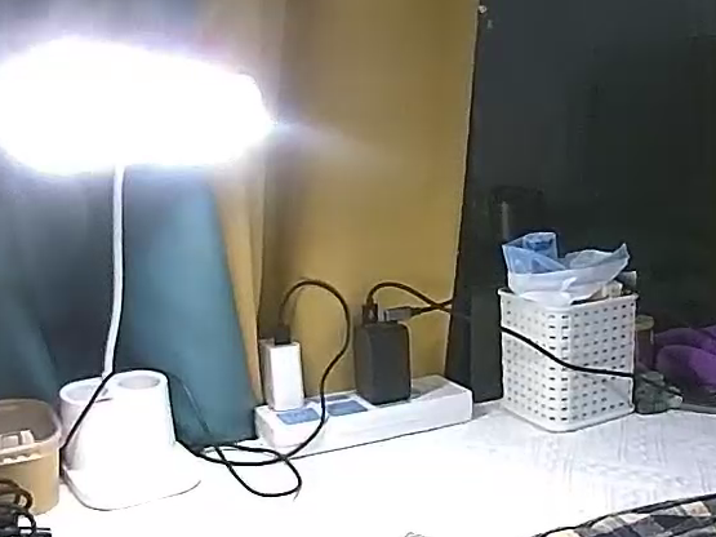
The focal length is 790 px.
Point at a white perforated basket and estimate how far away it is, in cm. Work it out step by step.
Pixel: (594, 331)
Edge pixels: (503, 360), (634, 364)
Span in pixels = √((634 - 503)² + (364 - 360)²) = 131 px
Real span ≈ 12.0 cm
Depth = focal length · real span / span in pixels = 790 · 12.0 / 131 = 72.4 cm
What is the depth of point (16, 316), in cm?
55.3
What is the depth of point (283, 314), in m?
0.688
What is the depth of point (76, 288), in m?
0.565
